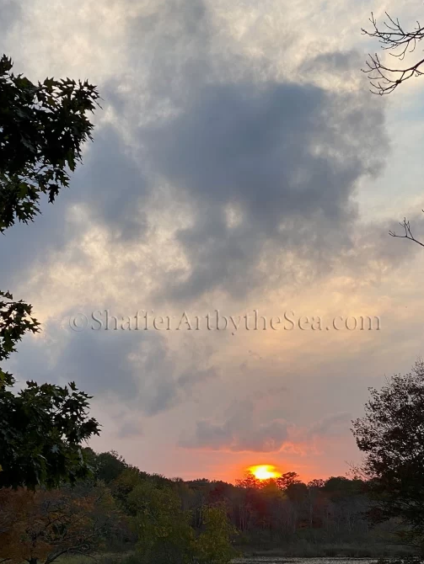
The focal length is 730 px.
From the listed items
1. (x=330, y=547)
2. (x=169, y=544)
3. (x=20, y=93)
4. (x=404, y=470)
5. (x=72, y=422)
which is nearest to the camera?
(x=20, y=93)

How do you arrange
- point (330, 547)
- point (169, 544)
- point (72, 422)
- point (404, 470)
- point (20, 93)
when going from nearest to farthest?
point (20, 93)
point (72, 422)
point (404, 470)
point (169, 544)
point (330, 547)

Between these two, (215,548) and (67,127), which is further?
(215,548)

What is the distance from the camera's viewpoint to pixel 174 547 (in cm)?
4089

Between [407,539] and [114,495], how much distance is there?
44435 mm

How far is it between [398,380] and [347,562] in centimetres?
2727

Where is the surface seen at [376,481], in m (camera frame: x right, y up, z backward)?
(8.23, -10.02, -35.75)

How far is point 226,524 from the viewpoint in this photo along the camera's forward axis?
1650 inches

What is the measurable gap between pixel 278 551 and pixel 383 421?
46.2 m

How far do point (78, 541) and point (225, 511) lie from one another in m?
9.60

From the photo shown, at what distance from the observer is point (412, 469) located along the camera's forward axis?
34.5 meters

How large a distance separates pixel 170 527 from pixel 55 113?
36.2 meters

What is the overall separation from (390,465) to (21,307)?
1078 inches

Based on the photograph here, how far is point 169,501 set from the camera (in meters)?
44.7

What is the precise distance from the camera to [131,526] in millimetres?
45650

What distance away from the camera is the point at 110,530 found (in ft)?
153

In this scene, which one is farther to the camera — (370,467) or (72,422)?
(370,467)

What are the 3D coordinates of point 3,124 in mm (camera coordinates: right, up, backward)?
(-2677, 2026, -9541)

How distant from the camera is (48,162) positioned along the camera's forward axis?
1077 cm

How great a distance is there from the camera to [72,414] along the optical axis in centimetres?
1184

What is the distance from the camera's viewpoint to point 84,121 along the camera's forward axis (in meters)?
10.7

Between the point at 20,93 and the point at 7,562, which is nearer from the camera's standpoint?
the point at 20,93

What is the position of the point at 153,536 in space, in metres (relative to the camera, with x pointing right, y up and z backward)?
(-3.46, -15.14, -42.48)
